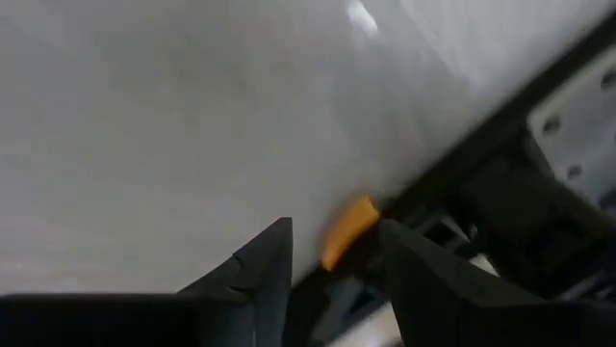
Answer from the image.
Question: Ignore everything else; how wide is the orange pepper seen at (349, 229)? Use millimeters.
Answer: Maybe 19 mm.

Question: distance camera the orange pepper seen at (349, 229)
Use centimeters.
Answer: The depth is 19.9 cm.

